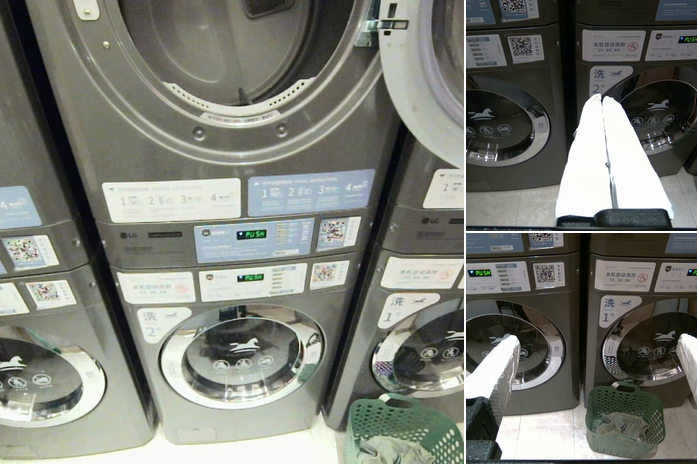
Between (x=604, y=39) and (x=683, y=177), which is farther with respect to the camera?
(x=683, y=177)

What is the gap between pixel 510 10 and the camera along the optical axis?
0.575 m

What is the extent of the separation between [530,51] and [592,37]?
19.6cm

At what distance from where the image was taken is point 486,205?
4.074 feet

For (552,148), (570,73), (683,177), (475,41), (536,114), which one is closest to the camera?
(475,41)

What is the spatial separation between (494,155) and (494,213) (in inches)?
16.46

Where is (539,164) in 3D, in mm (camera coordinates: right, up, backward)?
(-224, -260, -1130)

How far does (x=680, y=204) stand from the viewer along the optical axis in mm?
1250

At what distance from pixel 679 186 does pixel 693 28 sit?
101.4 cm

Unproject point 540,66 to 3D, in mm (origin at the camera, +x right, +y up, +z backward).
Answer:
(-138, 164, -719)

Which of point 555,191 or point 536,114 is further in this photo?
point 555,191

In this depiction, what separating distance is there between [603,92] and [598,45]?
17.9cm

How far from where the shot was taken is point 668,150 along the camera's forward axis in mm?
1134

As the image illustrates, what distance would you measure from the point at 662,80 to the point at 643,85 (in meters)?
0.068

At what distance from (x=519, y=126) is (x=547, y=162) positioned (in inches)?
11.65

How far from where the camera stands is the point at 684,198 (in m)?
1.271

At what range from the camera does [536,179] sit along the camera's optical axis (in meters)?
1.235

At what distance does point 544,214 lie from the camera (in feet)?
3.972

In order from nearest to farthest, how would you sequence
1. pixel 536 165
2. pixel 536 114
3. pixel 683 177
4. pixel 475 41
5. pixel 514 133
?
pixel 475 41
pixel 536 114
pixel 514 133
pixel 536 165
pixel 683 177

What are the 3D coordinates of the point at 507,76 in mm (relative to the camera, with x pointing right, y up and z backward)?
(-251, 130, -725)

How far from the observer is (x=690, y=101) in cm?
91.5

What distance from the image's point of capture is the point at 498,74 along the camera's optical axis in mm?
713

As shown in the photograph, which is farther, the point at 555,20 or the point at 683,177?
the point at 683,177
